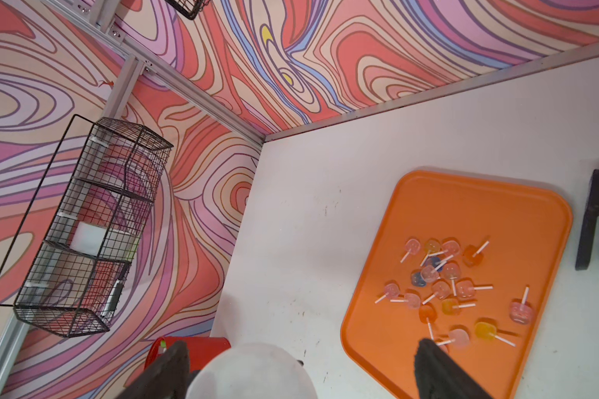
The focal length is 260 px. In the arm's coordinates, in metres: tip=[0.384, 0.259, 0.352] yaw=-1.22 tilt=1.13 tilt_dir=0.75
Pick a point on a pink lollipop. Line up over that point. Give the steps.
Pink lollipop: at (390, 289)
Spot straight below the gripper: (477, 364)
Error right in the image ≈ -0.094 m
Error up in the image ≈ 0.096 m
Image right, in the arm's axes = (cos(yaw), sin(yaw)) = (cos(-1.22), sin(-1.22)) = (0.344, -0.939)
Image up, in the arm's axes = (-sin(yaw), cos(yaw)) = (0.939, 0.344)
Move = error right × image right + error up × image up = -0.094 × (0.344, -0.939) + 0.096 × (0.939, 0.344) = (0.058, 0.121) m
New position = tip + move = (0.384, 0.259) + (0.058, 0.121) = (0.442, 0.380) m
Distance to move = √(0.058² + 0.121²) = 0.134 m
Lined up before moving (within 0.02 m)? 0.134 ≥ 0.02, so no
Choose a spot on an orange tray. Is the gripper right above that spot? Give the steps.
Orange tray: at (439, 207)
Spot straight below the gripper: (477, 364)
Error right in the image ≈ 0.005 m (as if seen from straight overhead; perspective puts the point's pixel left of the landing spot)
Error up in the image ≈ 0.198 m
Image right, in the arm's axes = (cos(yaw), sin(yaw)) = (cos(-1.22), sin(-1.22)) = (0.344, -0.939)
Image up, in the arm's axes = (-sin(yaw), cos(yaw)) = (0.939, 0.344)
Move = error right × image right + error up × image up = 0.005 × (0.344, -0.939) + 0.198 × (0.939, 0.344) = (0.188, 0.063) m
New position = tip + move = (0.384, 0.259) + (0.188, 0.063) = (0.572, 0.322) m
Distance to move = √(0.188² + 0.063²) = 0.198 m
Lined up (within 0.02 m)? 0.198 ≥ 0.02, so no
